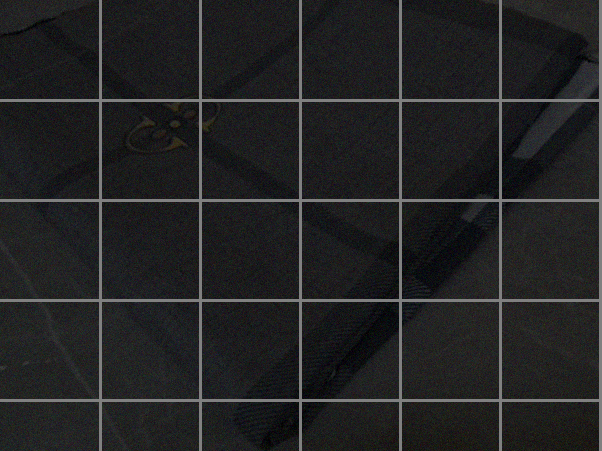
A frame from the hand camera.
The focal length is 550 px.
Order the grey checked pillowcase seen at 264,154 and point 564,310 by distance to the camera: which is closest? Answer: point 564,310
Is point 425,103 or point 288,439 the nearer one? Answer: point 288,439
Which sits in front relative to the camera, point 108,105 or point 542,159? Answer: point 542,159
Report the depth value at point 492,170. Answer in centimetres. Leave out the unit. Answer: 20.7
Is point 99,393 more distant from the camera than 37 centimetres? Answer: no
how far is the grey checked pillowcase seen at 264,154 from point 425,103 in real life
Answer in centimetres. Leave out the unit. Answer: 7.2
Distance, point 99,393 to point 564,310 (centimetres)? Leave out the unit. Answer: 15.5
